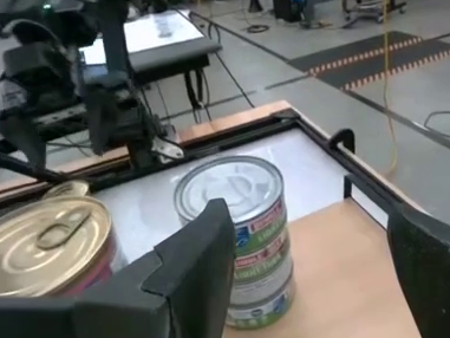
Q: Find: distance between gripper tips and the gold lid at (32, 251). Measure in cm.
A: 18.1 cm
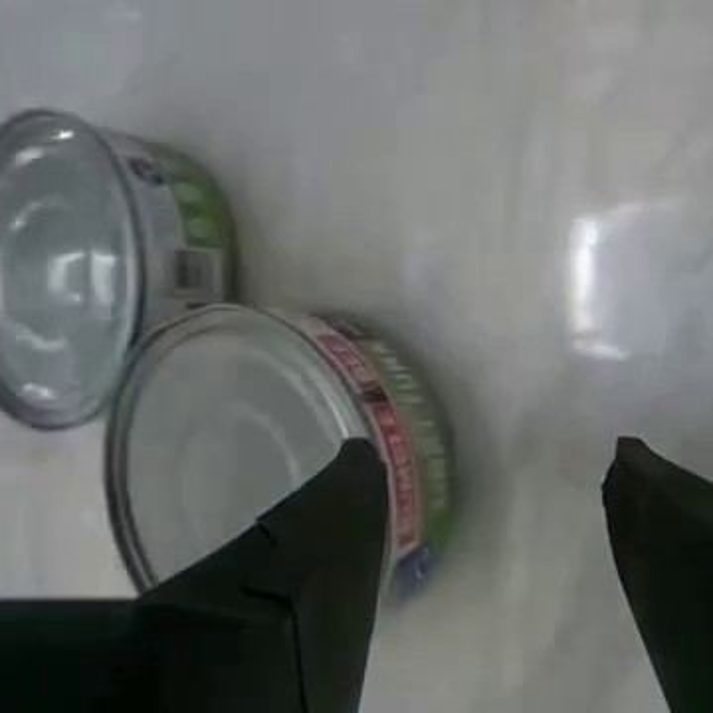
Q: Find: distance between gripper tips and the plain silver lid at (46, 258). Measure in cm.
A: 14.1 cm
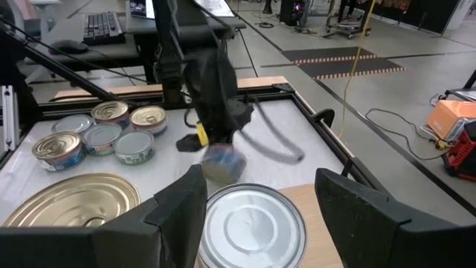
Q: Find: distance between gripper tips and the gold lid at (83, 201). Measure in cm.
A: 14.4 cm
